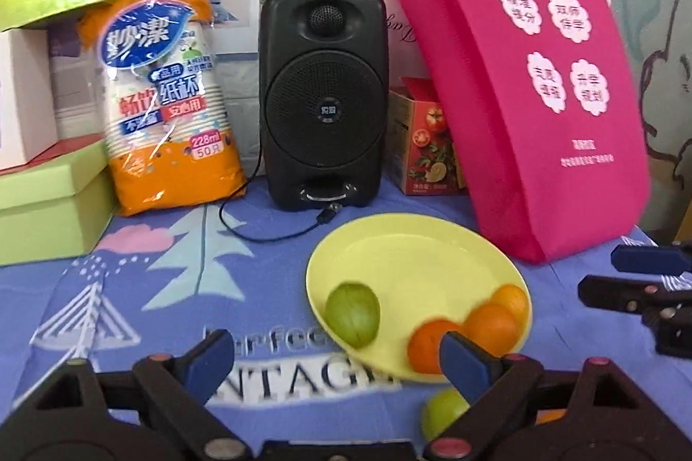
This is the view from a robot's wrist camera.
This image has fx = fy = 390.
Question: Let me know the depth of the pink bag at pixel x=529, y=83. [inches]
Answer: 13.2 inches

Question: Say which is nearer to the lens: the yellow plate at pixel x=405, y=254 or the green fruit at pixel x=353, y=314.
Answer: the green fruit

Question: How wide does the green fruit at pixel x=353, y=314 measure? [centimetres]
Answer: 3.9 centimetres

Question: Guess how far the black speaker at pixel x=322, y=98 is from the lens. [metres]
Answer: 0.348 metres

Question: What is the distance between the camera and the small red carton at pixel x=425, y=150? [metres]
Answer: 0.414 metres

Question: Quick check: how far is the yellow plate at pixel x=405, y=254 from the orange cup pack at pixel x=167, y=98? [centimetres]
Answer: 28.5 centimetres

